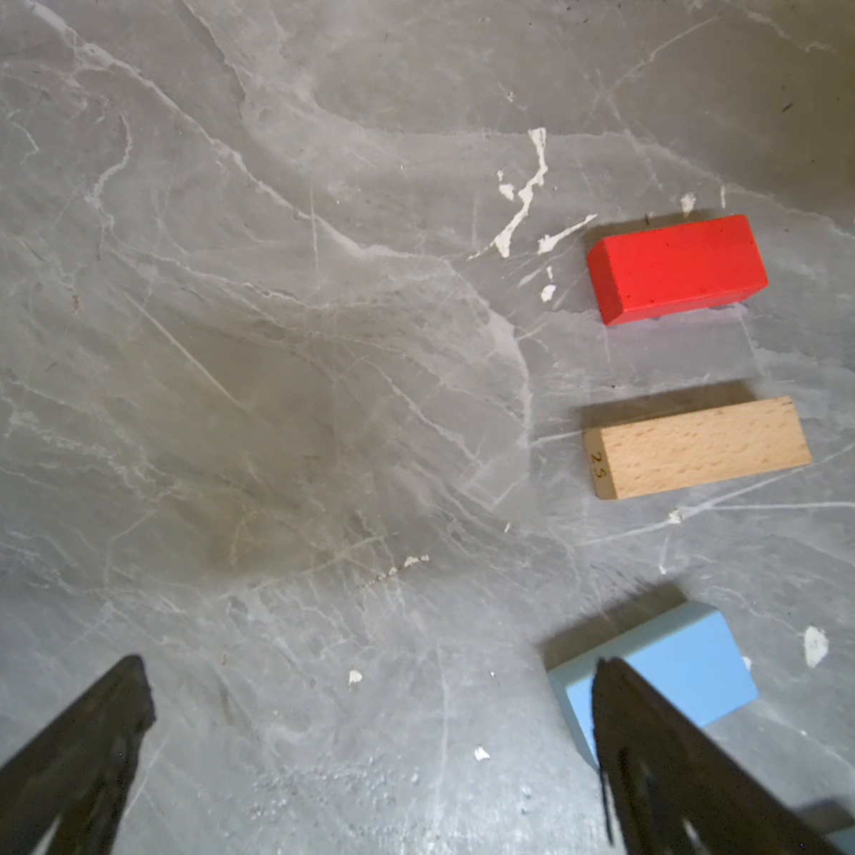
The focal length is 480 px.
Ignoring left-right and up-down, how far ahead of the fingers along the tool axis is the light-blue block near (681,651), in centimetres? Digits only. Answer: 4.5
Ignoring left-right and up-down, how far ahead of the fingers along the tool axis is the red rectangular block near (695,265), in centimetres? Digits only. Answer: 12.6
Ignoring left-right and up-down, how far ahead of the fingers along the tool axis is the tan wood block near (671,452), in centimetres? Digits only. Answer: 8.4
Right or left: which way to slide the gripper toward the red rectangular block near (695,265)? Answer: right
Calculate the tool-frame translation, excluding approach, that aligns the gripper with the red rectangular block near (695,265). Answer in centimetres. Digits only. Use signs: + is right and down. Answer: [12.8, -5.4]
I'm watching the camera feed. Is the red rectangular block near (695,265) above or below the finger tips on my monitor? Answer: above
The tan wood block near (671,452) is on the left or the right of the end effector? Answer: right
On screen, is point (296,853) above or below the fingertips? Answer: below
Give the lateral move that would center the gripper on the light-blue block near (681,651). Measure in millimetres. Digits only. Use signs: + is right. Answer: 105
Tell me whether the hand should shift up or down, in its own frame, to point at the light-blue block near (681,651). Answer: down
